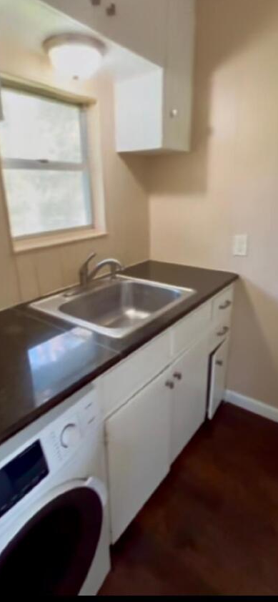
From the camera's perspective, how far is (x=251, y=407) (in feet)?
6.50

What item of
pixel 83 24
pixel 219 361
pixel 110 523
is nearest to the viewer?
pixel 83 24

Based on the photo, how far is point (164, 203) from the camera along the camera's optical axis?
1.91 meters

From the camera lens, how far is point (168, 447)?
1415 millimetres

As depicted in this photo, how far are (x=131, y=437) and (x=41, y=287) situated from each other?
0.73m

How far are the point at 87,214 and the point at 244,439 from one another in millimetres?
1514

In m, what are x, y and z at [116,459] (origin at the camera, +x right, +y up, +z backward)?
(-0.07, -0.51, -1.05)

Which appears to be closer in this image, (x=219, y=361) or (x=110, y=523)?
(x=110, y=523)

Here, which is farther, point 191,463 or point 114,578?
point 191,463

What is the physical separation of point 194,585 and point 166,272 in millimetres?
1312

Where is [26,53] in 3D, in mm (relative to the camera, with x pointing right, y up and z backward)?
(-430, 947, -1098)

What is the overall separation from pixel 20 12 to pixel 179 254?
1.39 m

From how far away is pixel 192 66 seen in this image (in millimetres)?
1527

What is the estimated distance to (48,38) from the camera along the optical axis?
0.98m

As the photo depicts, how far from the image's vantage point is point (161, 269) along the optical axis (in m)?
1.86

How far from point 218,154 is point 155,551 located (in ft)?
6.01

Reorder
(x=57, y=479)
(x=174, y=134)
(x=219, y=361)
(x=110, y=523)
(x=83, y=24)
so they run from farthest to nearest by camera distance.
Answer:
(x=219, y=361) > (x=174, y=134) > (x=110, y=523) > (x=83, y=24) > (x=57, y=479)

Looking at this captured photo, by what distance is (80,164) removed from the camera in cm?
154

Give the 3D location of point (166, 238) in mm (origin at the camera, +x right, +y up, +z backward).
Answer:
(179, 410, -1977)

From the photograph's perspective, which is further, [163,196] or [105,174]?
[163,196]

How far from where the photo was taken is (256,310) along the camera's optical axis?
1.78 m

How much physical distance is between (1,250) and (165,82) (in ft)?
3.42

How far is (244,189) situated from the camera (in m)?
1.61
